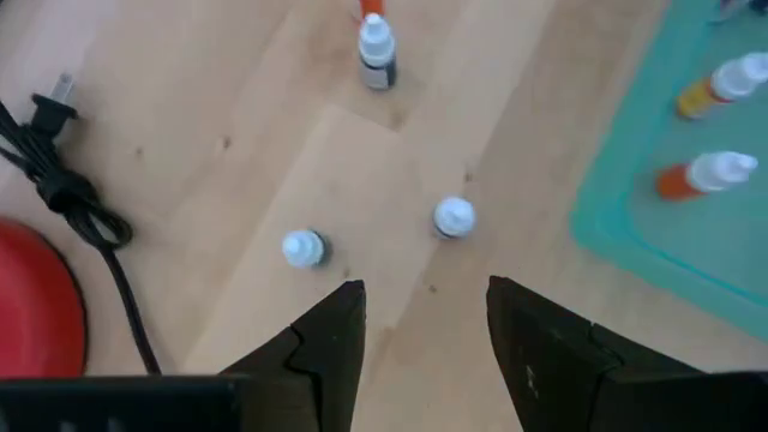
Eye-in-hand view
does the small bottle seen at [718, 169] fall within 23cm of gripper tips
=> yes
